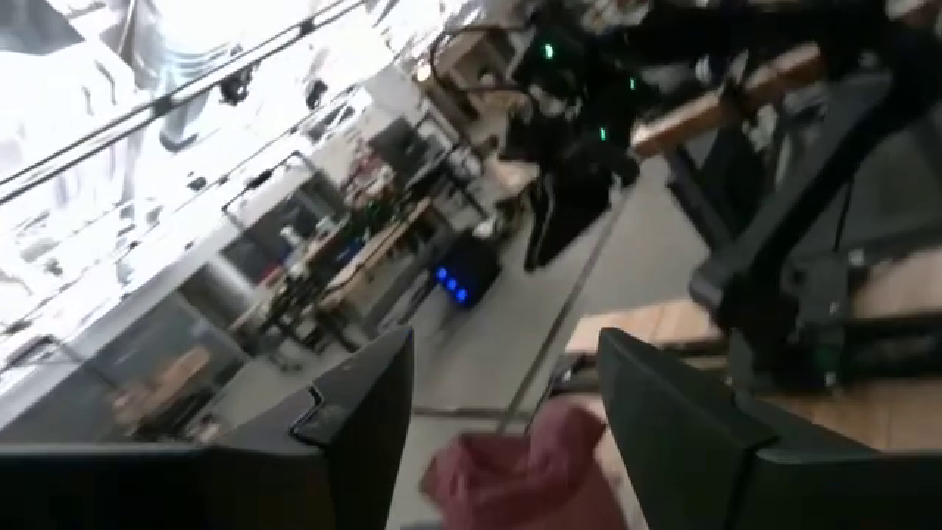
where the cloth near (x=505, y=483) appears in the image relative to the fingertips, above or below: Below
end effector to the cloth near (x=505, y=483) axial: 0.231 m
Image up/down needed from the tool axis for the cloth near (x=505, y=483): Down
